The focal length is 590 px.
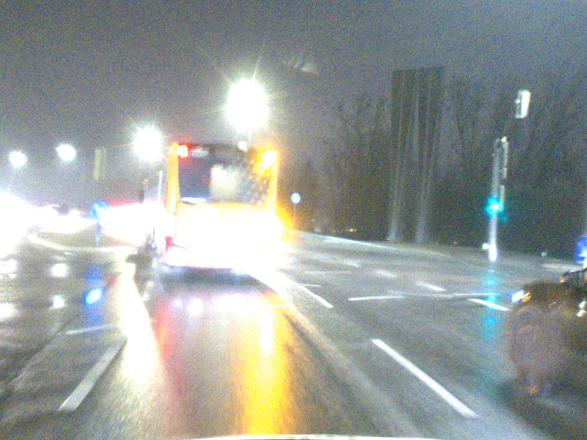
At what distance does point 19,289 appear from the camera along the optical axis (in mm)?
10819

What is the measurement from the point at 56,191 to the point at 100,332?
49.7ft

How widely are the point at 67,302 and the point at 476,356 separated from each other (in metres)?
6.61

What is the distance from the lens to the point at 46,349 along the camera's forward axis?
6473 mm

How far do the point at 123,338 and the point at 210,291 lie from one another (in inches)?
214

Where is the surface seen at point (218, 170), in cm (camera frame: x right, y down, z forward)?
(-163, -103, 1281)

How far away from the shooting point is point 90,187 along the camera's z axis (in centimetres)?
2137

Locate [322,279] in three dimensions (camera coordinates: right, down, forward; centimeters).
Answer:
(77, 151, 1588)

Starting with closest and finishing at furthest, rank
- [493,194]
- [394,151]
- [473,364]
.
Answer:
[473,364] → [493,194] → [394,151]

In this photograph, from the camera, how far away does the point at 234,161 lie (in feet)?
42.2

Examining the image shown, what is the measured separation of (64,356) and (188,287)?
20.4 feet

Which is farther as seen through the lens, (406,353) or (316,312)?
(316,312)

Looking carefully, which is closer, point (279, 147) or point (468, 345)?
point (468, 345)

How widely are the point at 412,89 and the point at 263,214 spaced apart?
3242cm

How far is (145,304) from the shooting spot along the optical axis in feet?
32.4

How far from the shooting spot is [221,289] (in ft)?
41.4

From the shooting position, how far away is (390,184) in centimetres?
4279

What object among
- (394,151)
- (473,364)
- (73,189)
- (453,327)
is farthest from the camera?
(394,151)

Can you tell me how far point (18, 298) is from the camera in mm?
10009

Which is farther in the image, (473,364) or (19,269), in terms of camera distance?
(19,269)

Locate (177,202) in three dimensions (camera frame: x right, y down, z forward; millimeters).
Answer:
(-2488, -365, 12650)

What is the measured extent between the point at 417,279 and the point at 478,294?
3273 millimetres

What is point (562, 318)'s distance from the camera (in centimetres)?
511
